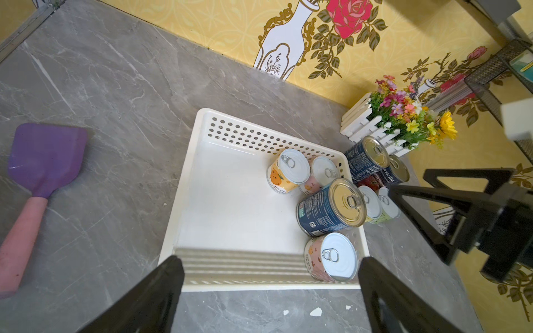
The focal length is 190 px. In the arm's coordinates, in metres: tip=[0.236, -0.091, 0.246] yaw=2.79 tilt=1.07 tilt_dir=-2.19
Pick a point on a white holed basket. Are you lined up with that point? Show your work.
White holed basket: pixel (237, 239)
Spot straight below the gripper: (199, 276)
Offset right in the image ≈ 0.056 m
Offset up in the image ≈ 0.054 m
Image right, in the arm's axes = (cos(yaw), sin(yaw)) = (cos(2.79), sin(2.79)) = (-0.939, 0.344)
Image up, in the arm's axes = (-sin(yaw), cos(yaw)) = (-0.344, -0.939)
Move = offset right × image right + offset up × image up = 0.056 × (-0.939, 0.344) + 0.054 × (-0.344, -0.939) = (-0.071, -0.031) m
New position = tip + move = (0.236, -0.091) + (-0.071, -0.031) = (0.165, -0.122) m
Length of the move = √((-0.071)² + (-0.031)²) = 0.077 m
Lined up (within 0.02 m)? 0.077 ≥ 0.02, so no
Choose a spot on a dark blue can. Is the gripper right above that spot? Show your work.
Dark blue can: pixel (367, 156)
Spot straight below the gripper: (199, 276)
Offset right in the image ≈ 0.326 m
Offset up in the image ≈ 0.228 m
Image right, in the arm's axes = (cos(yaw), sin(yaw)) = (cos(2.79), sin(2.79)) = (-0.939, 0.344)
Image up, in the arm's axes = (-sin(yaw), cos(yaw)) = (-0.344, -0.939)
Move = offset right × image right + offset up × image up = 0.326 × (-0.939, 0.344) + 0.228 × (-0.344, -0.939) = (-0.385, -0.102) m
New position = tip + move = (0.236, -0.091) + (-0.385, -0.102) = (-0.149, -0.193) m
Length of the move = √((-0.385)² + (-0.102)²) = 0.398 m
Lined up (within 0.02 m)? 0.398 ≥ 0.02, so no
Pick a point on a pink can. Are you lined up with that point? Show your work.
Pink can: pixel (330, 255)
Spot straight below the gripper: (199, 276)
Offset right in the image ≈ 0.208 m
Offset up in the image ≈ 0.029 m
Image right, in the arm's axes = (cos(yaw), sin(yaw)) = (cos(2.79), sin(2.79)) = (-0.939, 0.344)
Image up, in the arm's axes = (-sin(yaw), cos(yaw)) = (-0.344, -0.939)
Move = offset right × image right + offset up × image up = 0.208 × (-0.939, 0.344) + 0.029 × (-0.344, -0.939) = (-0.205, 0.044) m
New position = tip + move = (0.236, -0.091) + (-0.205, 0.044) = (0.031, -0.047) m
Length of the move = √((-0.205)² + 0.044²) = 0.210 m
Lined up (within 0.02 m)? 0.210 ≥ 0.02, so no
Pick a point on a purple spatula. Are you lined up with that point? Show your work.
Purple spatula: pixel (47, 149)
Spot straight below the gripper: (199, 276)
Offset right in the image ≈ -0.238 m
Offset up in the image ≈ 0.147 m
Image right, in the arm's axes = (cos(yaw), sin(yaw)) = (cos(2.79), sin(2.79)) = (-0.939, 0.344)
Image up, in the arm's axes = (-sin(yaw), cos(yaw)) = (-0.344, -0.939)
Move = offset right × image right + offset up × image up = -0.238 × (-0.939, 0.344) + 0.147 × (-0.344, -0.939) = (0.173, -0.220) m
New position = tip + move = (0.236, -0.091) + (0.173, -0.220) = (0.409, -0.311) m
Length of the move = √(0.173² + (-0.220)²) = 0.280 m
Lined up (within 0.02 m)? 0.280 ≥ 0.02, so no
